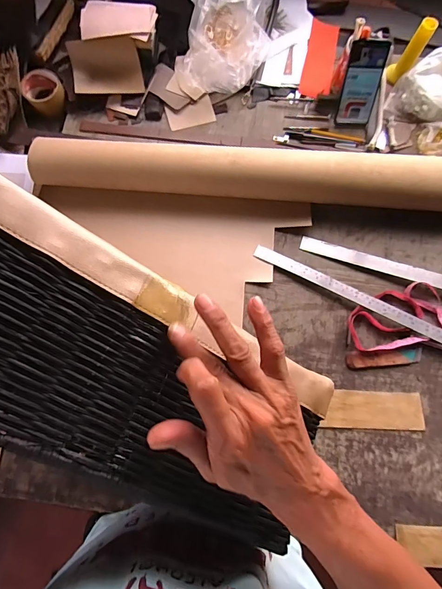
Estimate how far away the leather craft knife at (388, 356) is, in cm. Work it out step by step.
Edges: (345, 360), (420, 356)
Actual size across the line of sight ≈ 13.2 cm
Size in pixels = √((420 − 345)² + (360 − 356)²) = 75 px
Focal length ≈ 360 px
Depth = focal length × actual size / size in pixels = 360 × 13.2 / 75 = 63.4 cm
